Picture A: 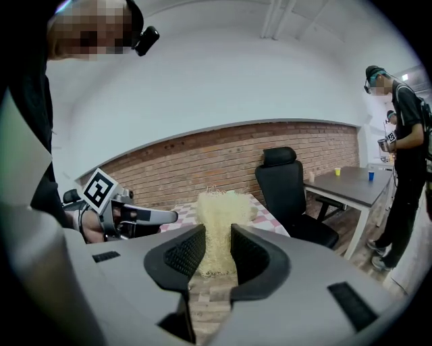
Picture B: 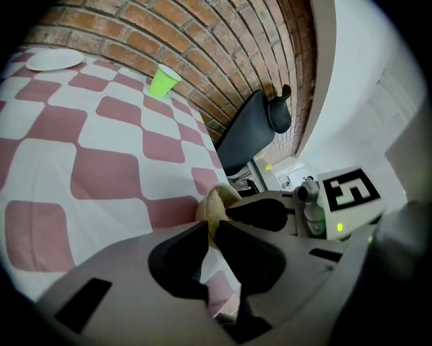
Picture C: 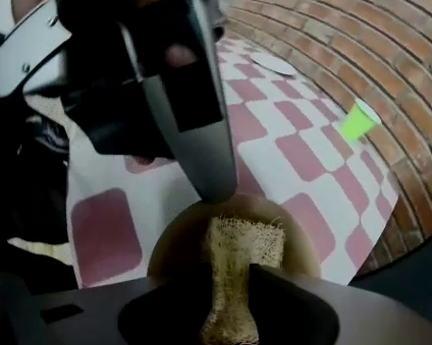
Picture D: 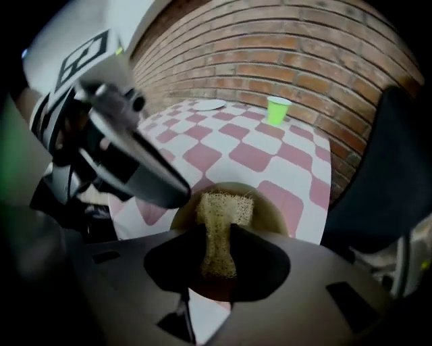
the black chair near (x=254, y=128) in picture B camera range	49.6 cm.
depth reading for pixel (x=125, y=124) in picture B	12.9 cm.
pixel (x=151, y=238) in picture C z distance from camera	13.2 cm.
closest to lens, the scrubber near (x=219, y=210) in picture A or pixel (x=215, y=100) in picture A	The scrubber near (x=219, y=210) in picture A.
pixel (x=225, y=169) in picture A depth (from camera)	103.7 cm.
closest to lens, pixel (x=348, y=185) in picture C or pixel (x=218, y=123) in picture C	Pixel (x=218, y=123) in picture C.
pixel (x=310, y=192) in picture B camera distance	9.3 cm.
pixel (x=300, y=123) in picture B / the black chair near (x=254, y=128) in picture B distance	90.4 cm.
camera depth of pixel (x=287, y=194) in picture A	84.9 cm.
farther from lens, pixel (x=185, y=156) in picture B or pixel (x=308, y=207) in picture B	Pixel (x=185, y=156) in picture B.
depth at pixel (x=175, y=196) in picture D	8.2 cm.
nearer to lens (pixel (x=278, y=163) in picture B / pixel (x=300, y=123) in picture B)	Pixel (x=300, y=123) in picture B.
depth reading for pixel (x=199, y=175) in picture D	19.7 cm.
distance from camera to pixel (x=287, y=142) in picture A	100.0 cm.
